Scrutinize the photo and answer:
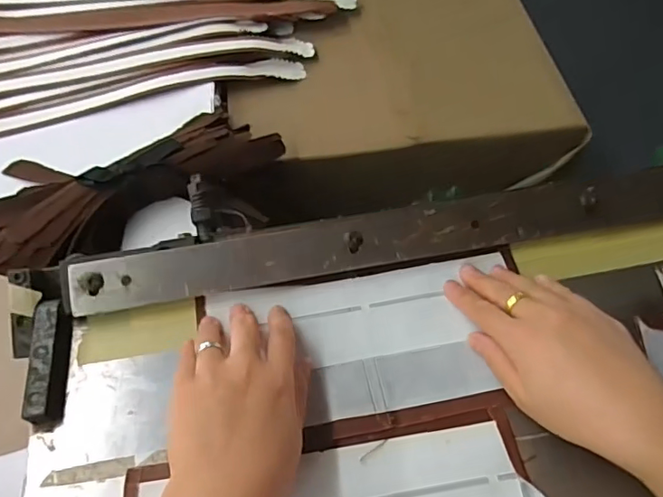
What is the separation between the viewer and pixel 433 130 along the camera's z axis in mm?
654

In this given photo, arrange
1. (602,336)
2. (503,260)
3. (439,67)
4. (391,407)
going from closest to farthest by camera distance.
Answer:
(602,336), (391,407), (503,260), (439,67)

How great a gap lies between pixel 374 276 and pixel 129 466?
0.657ft

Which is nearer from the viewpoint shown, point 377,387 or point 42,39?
point 377,387

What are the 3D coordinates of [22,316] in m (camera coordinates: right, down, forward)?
(-0.211, 0.046, 0.368)

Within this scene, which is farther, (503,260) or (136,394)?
(503,260)

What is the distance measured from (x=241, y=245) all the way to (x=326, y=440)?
5.61 inches

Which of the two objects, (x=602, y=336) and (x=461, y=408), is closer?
(x=602, y=336)

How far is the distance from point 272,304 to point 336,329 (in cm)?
5.0

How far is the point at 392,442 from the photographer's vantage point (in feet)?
1.074

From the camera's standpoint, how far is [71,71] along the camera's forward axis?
2.370 feet

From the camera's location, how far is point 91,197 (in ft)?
1.776

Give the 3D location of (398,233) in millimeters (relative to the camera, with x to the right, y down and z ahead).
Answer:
(49, -11, 392)

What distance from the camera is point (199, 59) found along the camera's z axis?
0.705 meters

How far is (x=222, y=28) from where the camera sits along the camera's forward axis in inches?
29.07

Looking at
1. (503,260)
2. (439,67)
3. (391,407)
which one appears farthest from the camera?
(439,67)

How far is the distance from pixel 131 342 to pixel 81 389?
0.041 metres

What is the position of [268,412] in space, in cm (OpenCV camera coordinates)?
(-3.4, 8.8, 28.8)

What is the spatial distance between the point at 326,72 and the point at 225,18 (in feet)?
0.539

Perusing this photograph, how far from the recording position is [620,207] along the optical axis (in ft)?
1.360

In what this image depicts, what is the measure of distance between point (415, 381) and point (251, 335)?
4.37 inches

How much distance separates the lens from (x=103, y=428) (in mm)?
339

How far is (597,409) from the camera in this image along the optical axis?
0.910 feet
